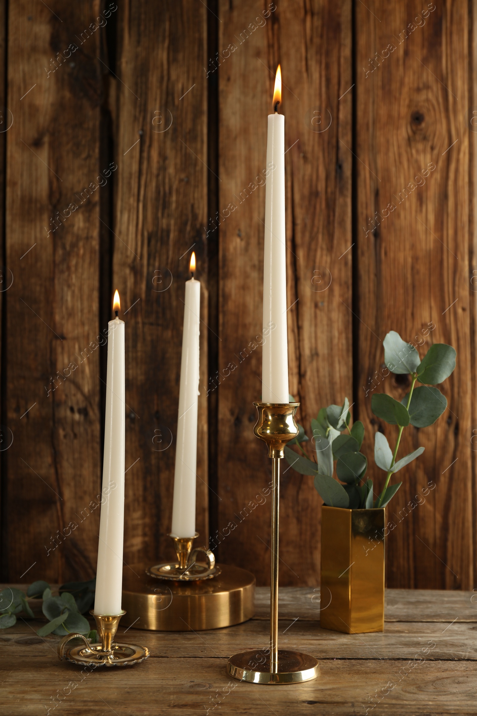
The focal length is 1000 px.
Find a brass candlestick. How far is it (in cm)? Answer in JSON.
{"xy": [274, 658], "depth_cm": 85.0}
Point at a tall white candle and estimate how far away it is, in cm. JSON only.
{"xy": [276, 265], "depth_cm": 81.0}
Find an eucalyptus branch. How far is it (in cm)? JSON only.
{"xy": [397, 444], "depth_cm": 99.8}
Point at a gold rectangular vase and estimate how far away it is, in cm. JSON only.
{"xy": [352, 570], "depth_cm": 97.0}
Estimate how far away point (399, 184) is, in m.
1.180
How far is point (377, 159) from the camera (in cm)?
118.0
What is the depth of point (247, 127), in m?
1.183
